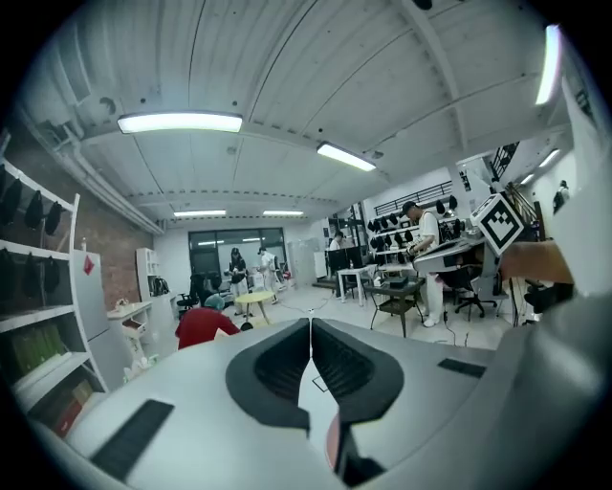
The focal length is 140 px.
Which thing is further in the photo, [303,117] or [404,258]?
[404,258]

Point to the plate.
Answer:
(331, 446)

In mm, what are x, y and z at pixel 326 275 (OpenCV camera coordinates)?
(753, 1177, 5956)

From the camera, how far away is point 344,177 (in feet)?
10.635

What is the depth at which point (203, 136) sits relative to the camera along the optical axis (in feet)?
4.553

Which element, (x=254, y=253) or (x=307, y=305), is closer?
(x=307, y=305)

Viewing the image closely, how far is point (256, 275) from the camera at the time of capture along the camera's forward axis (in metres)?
4.647

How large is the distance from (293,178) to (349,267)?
2.351 meters

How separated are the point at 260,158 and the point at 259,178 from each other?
2.155 ft

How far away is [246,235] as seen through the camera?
5.035 metres

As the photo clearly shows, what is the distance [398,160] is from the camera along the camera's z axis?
8.339ft

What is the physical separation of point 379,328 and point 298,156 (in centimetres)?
304.9

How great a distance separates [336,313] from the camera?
2698mm

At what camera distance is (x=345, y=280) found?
3543 mm

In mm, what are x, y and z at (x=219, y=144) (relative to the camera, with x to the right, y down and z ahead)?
(-1285, -1476, 1639)

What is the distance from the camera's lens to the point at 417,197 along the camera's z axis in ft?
22.451

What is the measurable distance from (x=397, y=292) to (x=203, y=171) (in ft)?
11.495
